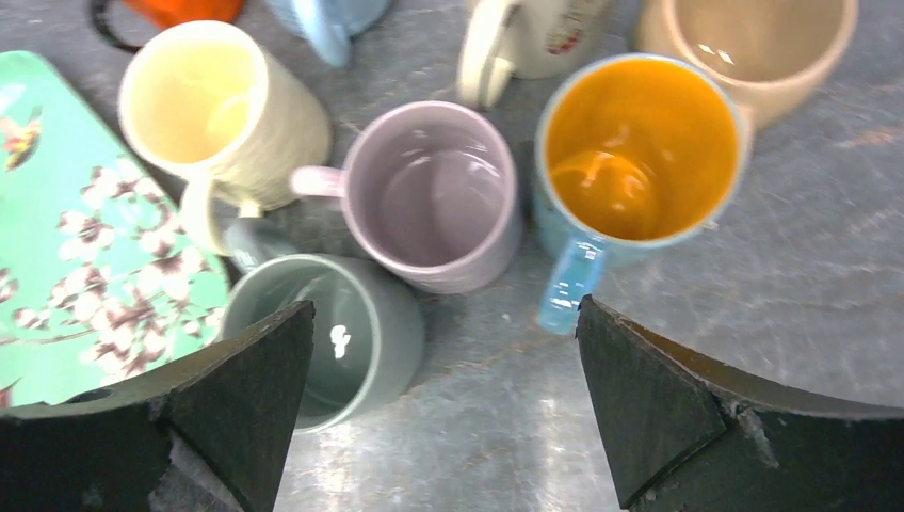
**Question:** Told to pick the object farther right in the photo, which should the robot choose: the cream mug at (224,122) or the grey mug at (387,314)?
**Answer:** the grey mug

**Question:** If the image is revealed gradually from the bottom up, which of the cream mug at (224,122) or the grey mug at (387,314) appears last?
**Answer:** the cream mug

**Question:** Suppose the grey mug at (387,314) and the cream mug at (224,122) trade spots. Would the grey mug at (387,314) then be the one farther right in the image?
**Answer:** no

